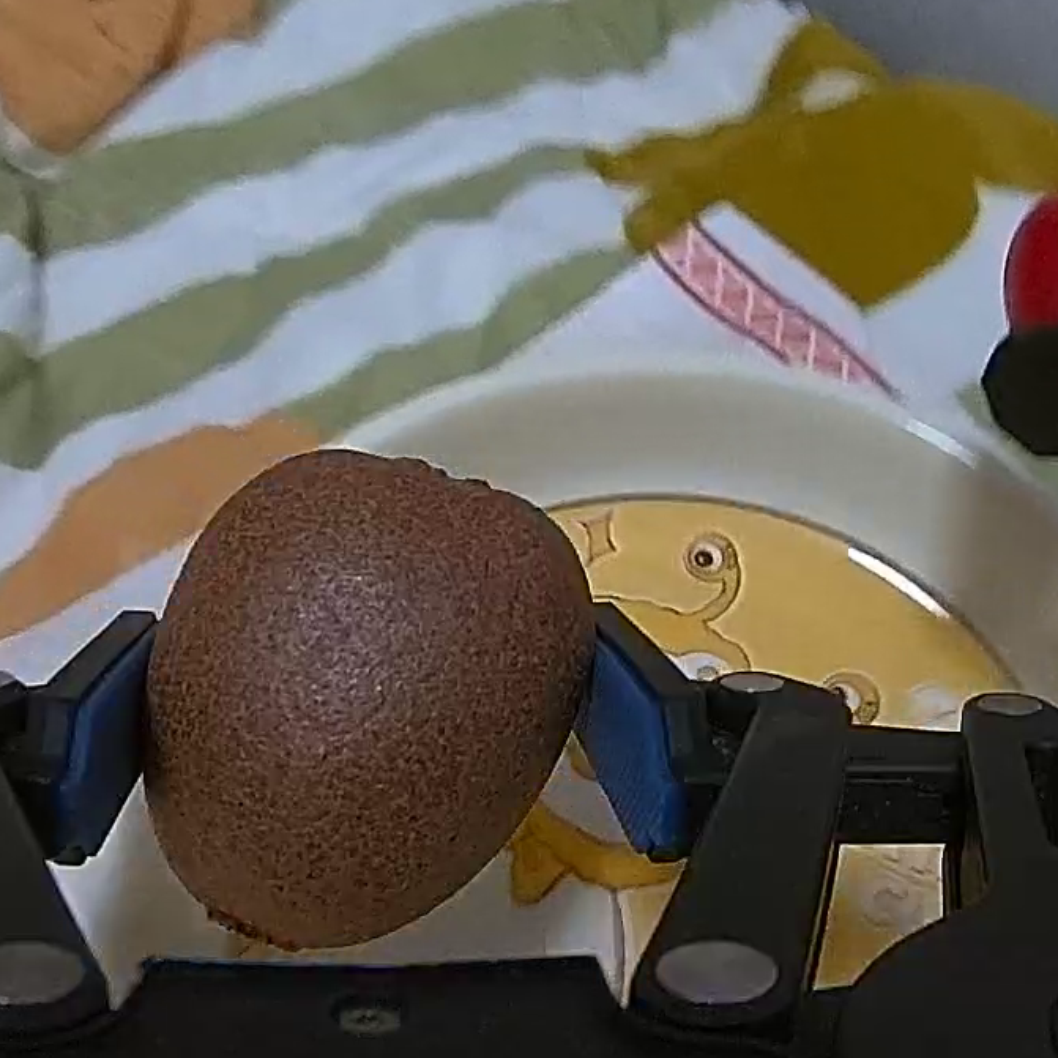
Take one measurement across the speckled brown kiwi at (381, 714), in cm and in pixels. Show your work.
Real span ~ 4.9 cm
Edges: (155, 639), (553, 772)
Span in pixels = sqrt((553 - 155)**2 + (772 - 639)**2) = 420 px
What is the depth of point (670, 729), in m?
0.109
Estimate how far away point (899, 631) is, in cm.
22.3
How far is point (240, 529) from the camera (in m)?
0.137
